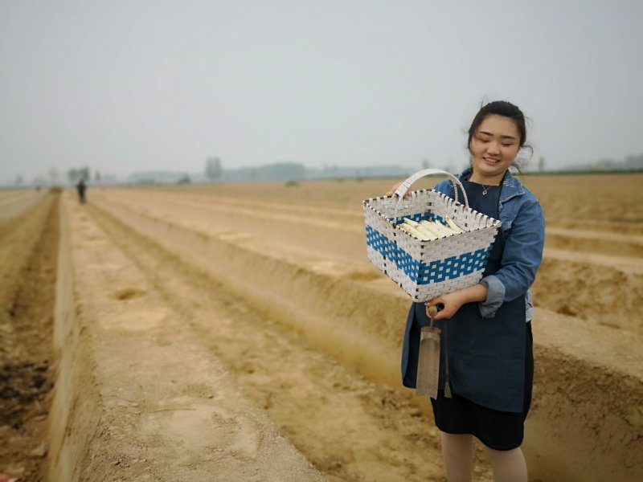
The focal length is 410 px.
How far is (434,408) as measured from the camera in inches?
74.4

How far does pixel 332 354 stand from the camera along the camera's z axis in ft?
14.8

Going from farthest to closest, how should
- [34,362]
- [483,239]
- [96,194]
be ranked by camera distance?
[96,194], [34,362], [483,239]

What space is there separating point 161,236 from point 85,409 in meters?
10.0

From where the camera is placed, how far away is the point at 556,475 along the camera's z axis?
8.35 ft

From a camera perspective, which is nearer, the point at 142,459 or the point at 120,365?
the point at 142,459

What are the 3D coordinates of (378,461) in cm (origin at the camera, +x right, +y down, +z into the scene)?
(38, 148, 277)

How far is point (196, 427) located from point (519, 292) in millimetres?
1843

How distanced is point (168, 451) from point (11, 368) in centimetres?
347

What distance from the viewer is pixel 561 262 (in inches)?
241

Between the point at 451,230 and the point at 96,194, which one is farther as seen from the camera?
the point at 96,194

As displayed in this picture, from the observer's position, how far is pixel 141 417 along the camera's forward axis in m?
2.38

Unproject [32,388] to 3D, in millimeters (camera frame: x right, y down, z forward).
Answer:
(-2829, 1444, 4043)

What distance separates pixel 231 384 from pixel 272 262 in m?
3.59

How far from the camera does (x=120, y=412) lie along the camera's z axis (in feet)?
7.92

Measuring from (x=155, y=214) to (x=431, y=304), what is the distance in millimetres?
15108

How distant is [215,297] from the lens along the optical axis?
652 cm

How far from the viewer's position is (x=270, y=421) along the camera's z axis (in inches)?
94.9

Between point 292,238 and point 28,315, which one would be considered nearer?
point 28,315

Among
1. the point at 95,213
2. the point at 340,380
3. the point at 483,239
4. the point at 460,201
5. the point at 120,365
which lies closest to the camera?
the point at 483,239

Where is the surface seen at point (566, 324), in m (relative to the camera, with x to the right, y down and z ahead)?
(1.99, 0.68, 3.36)

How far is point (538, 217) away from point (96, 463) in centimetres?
230

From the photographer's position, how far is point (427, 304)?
5.21 feet
